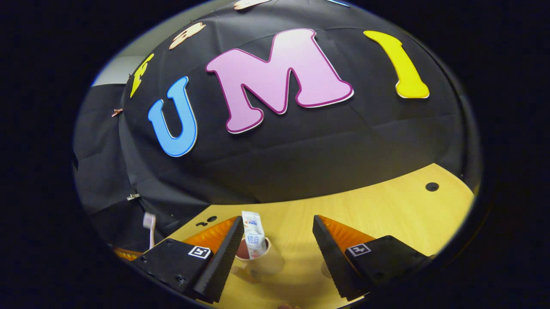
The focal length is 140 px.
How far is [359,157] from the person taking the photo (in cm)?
36.1

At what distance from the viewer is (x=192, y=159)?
49.5 cm

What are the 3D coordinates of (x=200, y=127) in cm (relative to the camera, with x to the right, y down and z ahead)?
(-25.9, -12.0, 41.1)

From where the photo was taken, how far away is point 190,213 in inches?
26.07

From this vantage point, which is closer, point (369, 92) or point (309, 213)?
point (369, 92)

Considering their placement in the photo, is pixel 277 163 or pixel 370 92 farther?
pixel 277 163

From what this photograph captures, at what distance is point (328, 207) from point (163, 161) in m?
0.787

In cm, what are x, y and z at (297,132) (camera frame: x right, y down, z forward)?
(5.8, -7.9, 36.5)

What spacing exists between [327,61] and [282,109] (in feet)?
0.665

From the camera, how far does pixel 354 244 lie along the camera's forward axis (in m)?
0.074

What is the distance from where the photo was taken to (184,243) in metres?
0.067

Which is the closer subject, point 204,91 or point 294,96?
point 294,96

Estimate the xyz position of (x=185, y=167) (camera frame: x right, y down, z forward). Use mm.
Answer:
(-407, 47, 529)

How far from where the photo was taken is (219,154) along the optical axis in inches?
17.78

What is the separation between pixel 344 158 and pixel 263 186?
1.001ft

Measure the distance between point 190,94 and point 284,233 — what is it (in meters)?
0.593

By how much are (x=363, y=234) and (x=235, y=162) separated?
0.434 meters

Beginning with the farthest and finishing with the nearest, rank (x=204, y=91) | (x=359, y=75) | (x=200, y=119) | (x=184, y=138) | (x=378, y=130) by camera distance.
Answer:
(x=184, y=138), (x=200, y=119), (x=204, y=91), (x=378, y=130), (x=359, y=75)

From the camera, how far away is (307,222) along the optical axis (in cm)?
36.5

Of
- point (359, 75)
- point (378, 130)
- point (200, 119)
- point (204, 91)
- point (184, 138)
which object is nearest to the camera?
point (359, 75)

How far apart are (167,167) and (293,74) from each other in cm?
72.9

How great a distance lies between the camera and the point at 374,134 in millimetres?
316

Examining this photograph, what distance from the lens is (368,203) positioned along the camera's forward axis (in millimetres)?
333
